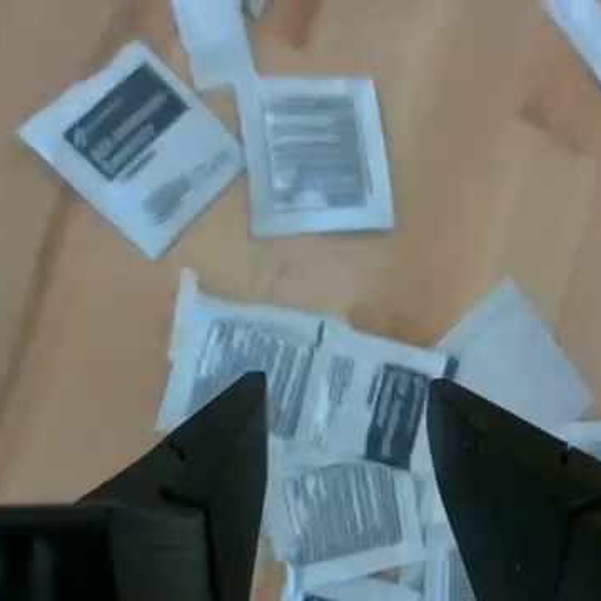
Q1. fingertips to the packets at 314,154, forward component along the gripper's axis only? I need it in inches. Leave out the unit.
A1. 4.0

